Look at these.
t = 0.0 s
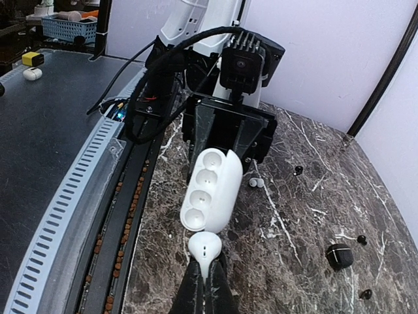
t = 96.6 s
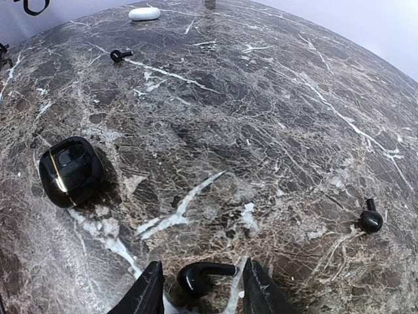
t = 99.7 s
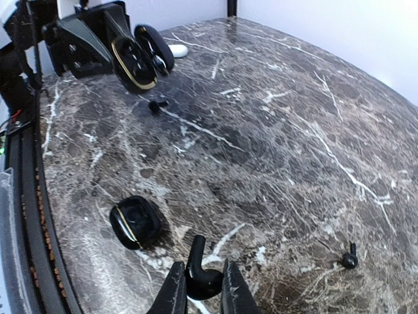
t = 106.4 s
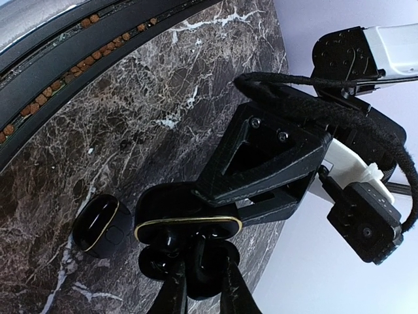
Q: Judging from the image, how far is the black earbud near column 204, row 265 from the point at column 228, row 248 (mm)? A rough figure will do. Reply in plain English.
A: Going straight from the black earbud near column 204, row 265 to the point at column 228, row 248 covers 18 mm.
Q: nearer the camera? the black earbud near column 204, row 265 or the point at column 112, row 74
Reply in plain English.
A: Comparing the black earbud near column 204, row 265 with the point at column 112, row 74, the nearer to the camera is the black earbud near column 204, row 265.
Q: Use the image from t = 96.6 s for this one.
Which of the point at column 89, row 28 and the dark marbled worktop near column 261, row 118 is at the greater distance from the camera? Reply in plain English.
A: Of the point at column 89, row 28 and the dark marbled worktop near column 261, row 118, the more remote from the camera is the point at column 89, row 28.
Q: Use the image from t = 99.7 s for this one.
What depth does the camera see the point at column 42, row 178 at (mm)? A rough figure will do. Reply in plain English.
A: The camera is separated from the point at column 42, row 178 by 252 mm.
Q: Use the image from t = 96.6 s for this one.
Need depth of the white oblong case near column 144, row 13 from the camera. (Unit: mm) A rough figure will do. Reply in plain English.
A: From the lens, the white oblong case near column 144, row 13 is about 377 mm away.
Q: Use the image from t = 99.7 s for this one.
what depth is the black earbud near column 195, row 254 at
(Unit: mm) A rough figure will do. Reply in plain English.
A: The camera sees the black earbud near column 195, row 254 at a depth of 94 mm.
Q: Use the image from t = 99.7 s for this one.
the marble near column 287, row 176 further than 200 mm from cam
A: yes
